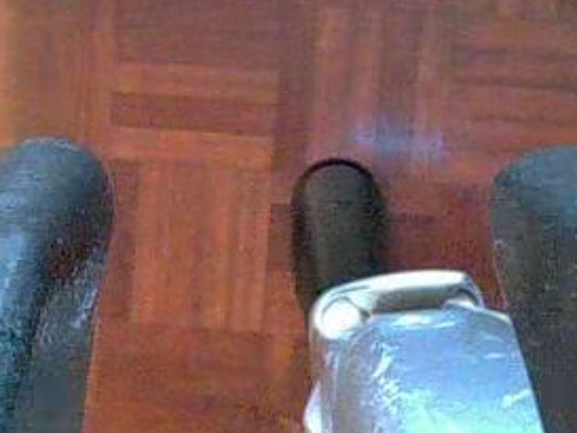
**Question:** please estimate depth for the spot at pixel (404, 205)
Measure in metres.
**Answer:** 0.669 m

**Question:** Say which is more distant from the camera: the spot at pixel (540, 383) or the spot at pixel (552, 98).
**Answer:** the spot at pixel (552, 98)

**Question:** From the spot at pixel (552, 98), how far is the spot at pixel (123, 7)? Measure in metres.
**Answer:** 0.338 m

